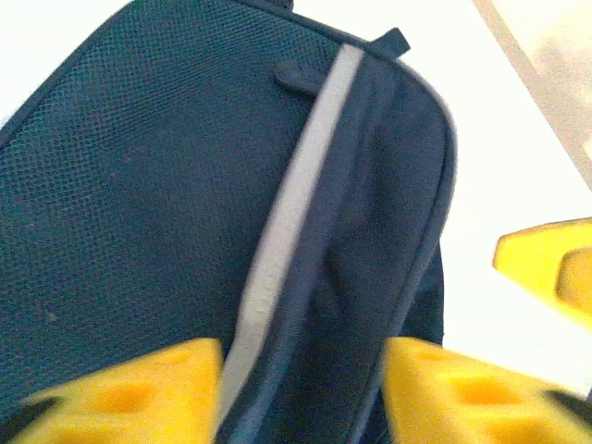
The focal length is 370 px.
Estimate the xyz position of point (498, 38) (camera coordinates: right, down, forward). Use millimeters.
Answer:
(227, -206, 404)

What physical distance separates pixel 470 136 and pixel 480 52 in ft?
0.34

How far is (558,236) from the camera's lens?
0.14 meters

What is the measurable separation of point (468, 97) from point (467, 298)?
199 mm

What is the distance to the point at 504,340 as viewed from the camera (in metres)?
0.33

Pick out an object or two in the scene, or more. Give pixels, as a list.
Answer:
- mesh panel [140,185]

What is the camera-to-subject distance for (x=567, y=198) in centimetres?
40.2

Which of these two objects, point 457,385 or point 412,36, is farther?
point 412,36

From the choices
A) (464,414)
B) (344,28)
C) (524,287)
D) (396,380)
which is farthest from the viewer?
(344,28)

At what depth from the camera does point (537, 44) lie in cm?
42.6

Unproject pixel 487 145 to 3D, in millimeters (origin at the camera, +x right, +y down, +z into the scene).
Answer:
(193, -76, 364)

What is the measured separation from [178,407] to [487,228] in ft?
1.13

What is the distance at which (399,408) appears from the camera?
0.08 metres

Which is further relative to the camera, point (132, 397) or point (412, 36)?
point (412, 36)

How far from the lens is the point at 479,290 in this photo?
1.071ft

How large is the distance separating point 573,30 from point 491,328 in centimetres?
34.1

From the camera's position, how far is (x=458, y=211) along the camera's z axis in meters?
0.33

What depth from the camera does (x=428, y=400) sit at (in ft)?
0.21
